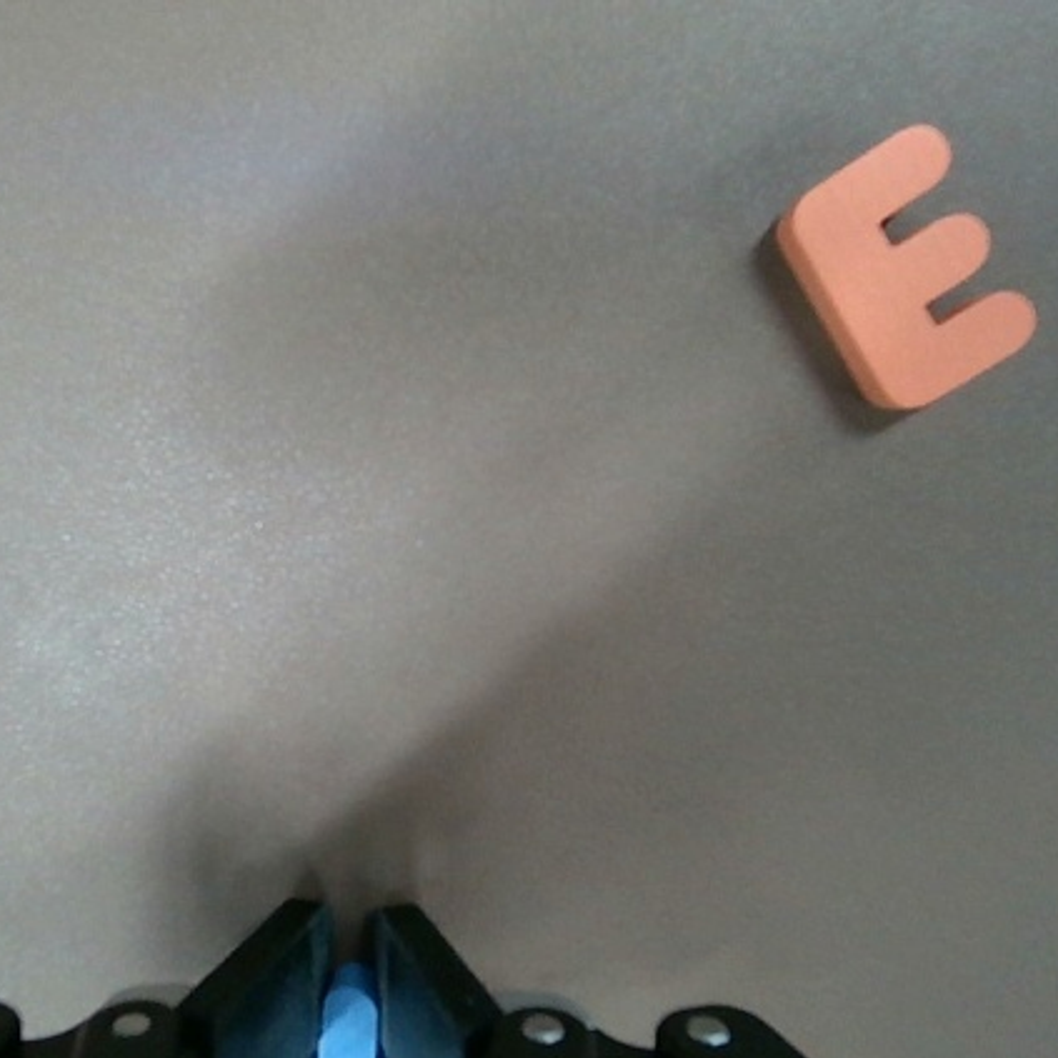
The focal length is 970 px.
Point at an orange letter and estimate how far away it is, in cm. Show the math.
Position in the image: (869, 286)
Edge pixels: (848, 166), (967, 378)
Apparent size = √((967 − 848)² + (378 − 166)²) = 243 px
Physical size ≈ 3.1 cm
Distance from the camera = focal length × physical size ÷ apparent size = 970 × 3.1 ÷ 243 = 12.4 cm
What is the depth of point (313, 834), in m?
0.150
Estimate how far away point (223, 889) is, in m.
0.153
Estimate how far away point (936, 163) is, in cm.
11.9
